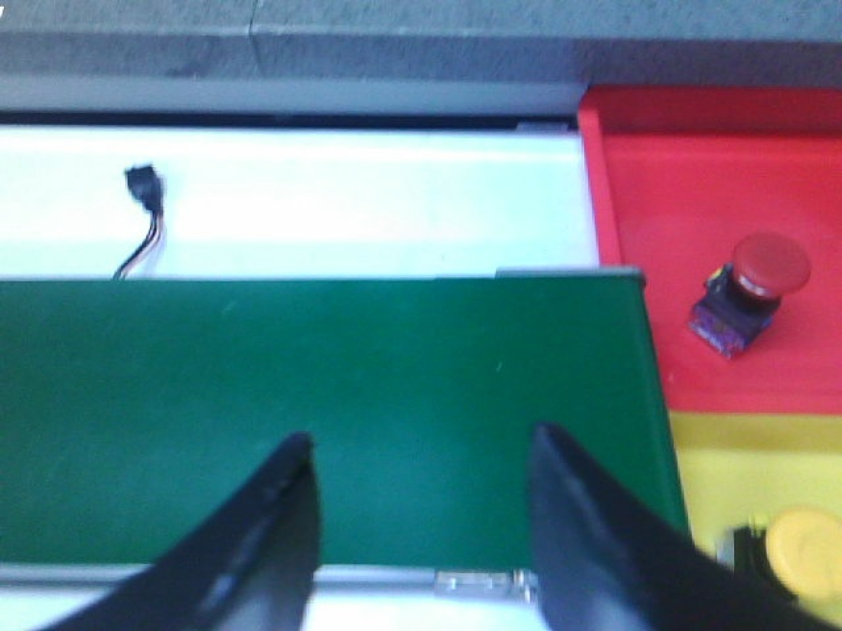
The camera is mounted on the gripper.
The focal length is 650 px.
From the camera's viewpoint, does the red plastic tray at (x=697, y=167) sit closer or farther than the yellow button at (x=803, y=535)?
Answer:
farther
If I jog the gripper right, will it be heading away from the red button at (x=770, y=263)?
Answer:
no
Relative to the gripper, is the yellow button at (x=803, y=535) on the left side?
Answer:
no
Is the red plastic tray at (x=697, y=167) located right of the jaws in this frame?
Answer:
yes
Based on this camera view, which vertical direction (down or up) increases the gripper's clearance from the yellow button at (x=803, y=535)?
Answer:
up
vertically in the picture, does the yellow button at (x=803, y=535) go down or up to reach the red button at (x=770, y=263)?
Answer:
up
